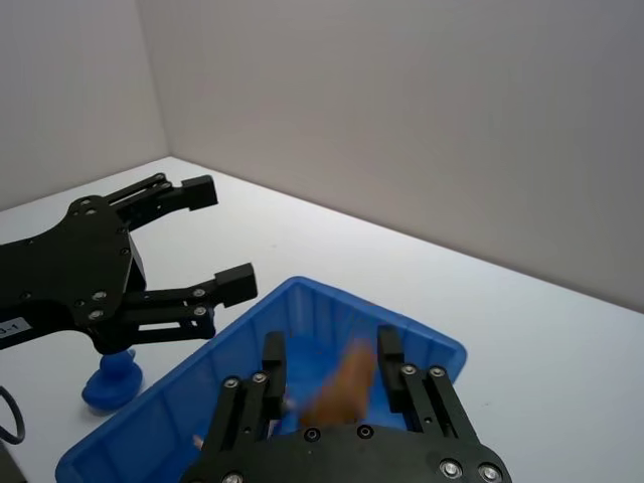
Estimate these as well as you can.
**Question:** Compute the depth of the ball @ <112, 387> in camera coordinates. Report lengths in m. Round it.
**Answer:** ~0.34m

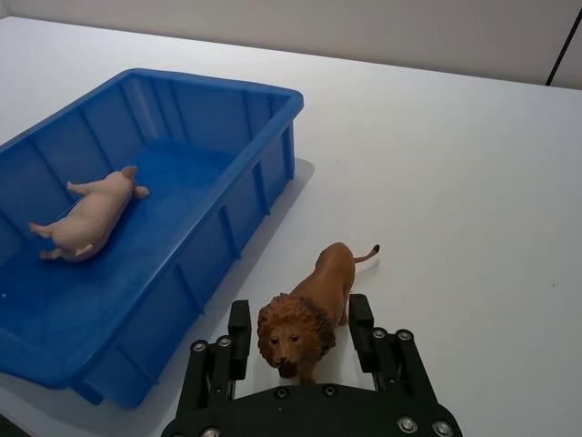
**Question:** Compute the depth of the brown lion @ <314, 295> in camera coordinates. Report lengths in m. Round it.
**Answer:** ~0.17m

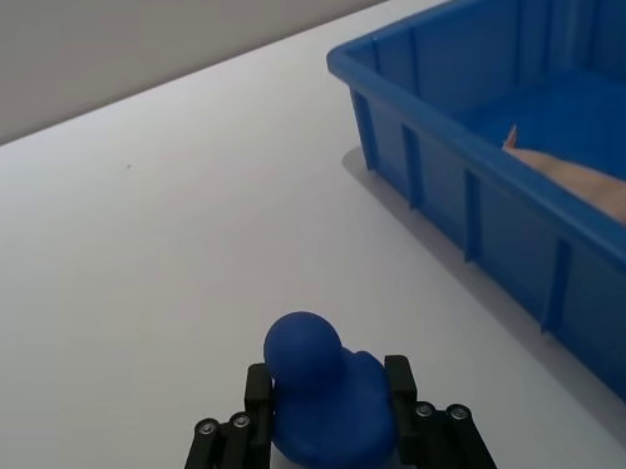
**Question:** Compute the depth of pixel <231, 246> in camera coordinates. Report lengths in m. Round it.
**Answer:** ~0.27m

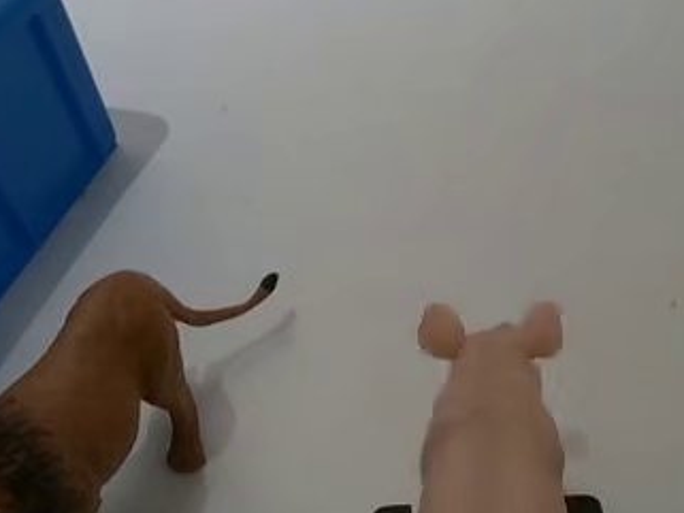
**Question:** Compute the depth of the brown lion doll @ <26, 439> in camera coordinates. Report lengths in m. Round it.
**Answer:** ~0.16m

